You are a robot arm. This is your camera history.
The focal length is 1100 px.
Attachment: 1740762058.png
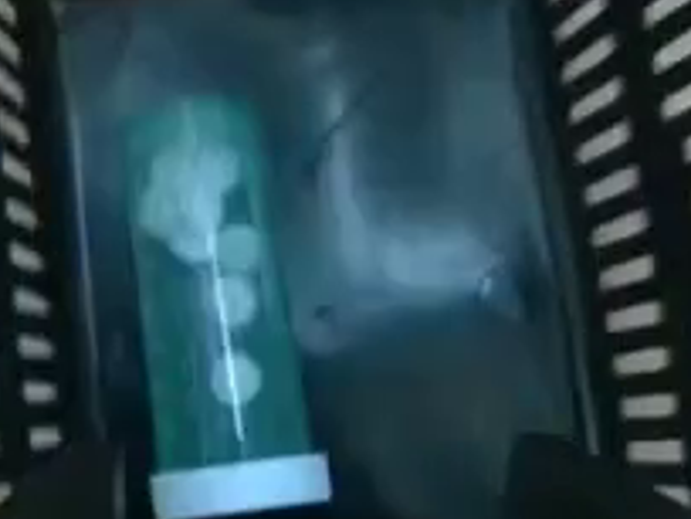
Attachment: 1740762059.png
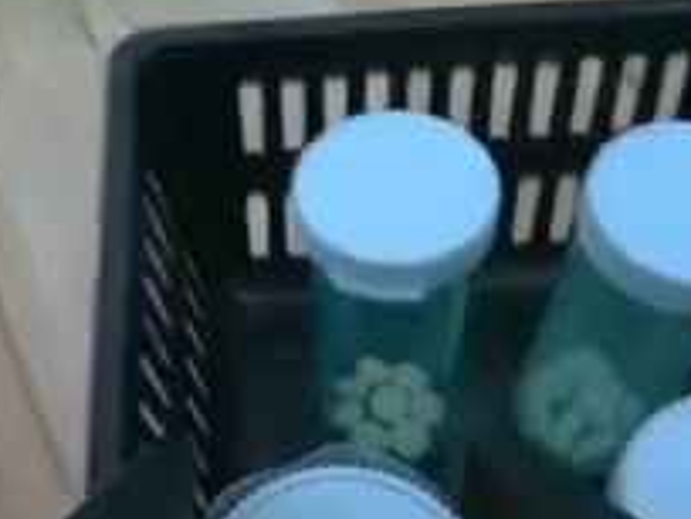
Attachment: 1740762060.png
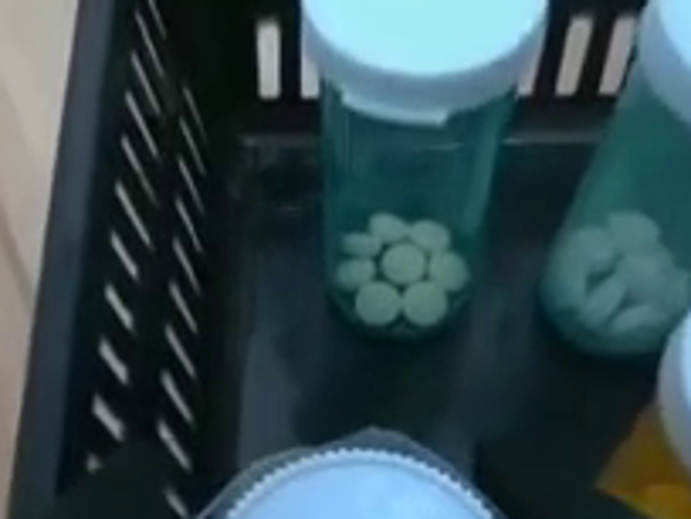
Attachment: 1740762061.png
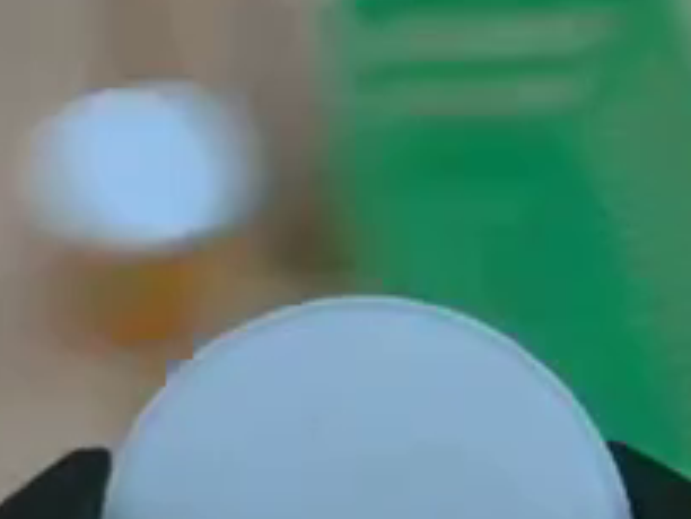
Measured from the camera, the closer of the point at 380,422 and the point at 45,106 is the point at 380,422.
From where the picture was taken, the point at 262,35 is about 36 centimeters away.
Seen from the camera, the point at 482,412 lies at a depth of 9 centimeters.
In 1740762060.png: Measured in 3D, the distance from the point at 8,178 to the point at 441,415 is 8 centimeters.
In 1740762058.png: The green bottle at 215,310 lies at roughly 17 centimeters from the camera.
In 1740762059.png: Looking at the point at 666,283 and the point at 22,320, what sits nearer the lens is the point at 666,283.
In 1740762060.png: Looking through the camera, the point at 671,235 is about 15 centimeters away.
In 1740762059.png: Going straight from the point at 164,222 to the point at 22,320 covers 5 centimeters.
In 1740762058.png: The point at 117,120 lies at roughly 18 centimeters from the camera.
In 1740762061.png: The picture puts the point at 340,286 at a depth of 32 centimeters.
